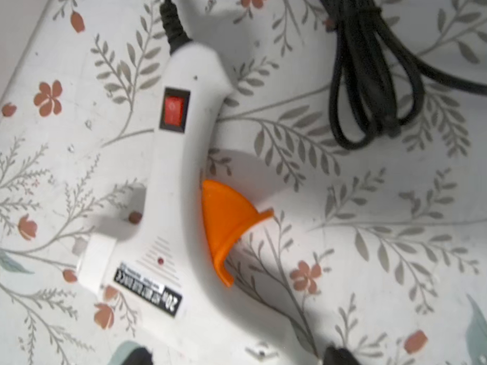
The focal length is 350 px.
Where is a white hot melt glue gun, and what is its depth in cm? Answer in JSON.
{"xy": [159, 257], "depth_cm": 13.9}
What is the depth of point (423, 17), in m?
0.136
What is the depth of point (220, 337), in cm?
13.3
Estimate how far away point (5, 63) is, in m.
0.163
